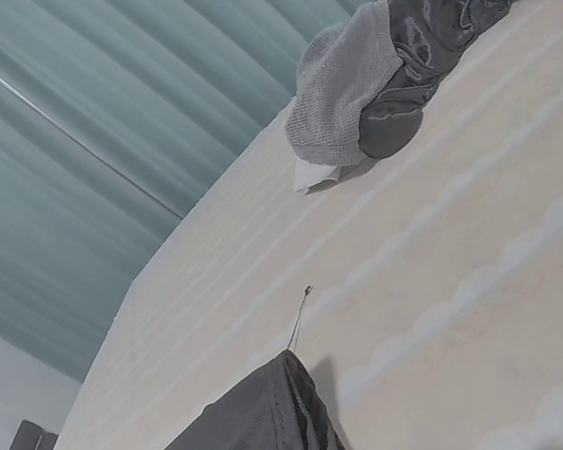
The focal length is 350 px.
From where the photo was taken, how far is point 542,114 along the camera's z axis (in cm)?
19.5

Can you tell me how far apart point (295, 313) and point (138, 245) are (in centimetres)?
170.3

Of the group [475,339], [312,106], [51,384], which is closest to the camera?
[475,339]

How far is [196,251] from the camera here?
76.5cm

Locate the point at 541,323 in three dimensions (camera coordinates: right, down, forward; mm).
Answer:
(106, 37, 116)

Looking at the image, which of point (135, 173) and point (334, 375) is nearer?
point (334, 375)

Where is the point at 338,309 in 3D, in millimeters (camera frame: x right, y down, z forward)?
(39, 57, 232)

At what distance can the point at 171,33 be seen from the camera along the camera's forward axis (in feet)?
4.549

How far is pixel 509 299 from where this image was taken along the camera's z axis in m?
0.136

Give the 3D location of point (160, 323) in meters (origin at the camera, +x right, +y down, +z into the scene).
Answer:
(-0.227, 0.176, 0.616)

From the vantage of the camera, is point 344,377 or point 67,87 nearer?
point 344,377

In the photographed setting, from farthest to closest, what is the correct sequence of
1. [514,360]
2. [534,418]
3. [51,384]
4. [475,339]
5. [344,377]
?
[51,384] → [344,377] → [475,339] → [514,360] → [534,418]

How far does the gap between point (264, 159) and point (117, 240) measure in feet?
4.153

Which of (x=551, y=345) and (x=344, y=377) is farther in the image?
(x=344, y=377)

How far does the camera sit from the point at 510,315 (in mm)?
131

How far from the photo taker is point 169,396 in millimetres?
371

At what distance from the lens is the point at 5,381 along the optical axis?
6.076 ft

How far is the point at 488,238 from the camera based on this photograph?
170 millimetres

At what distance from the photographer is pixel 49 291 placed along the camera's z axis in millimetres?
1891

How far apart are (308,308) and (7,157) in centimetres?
196.2

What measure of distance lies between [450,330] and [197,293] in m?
0.444

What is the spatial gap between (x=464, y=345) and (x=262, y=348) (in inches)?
6.97

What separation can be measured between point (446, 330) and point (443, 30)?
360mm
